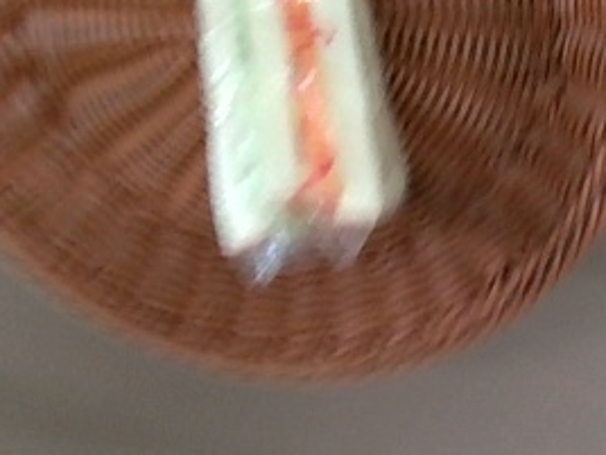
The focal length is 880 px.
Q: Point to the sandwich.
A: column 288, row 39
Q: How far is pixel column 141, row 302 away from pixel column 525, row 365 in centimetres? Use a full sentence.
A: The segment joining pixel column 141, row 302 and pixel column 525, row 365 has a length of 18.0 cm.
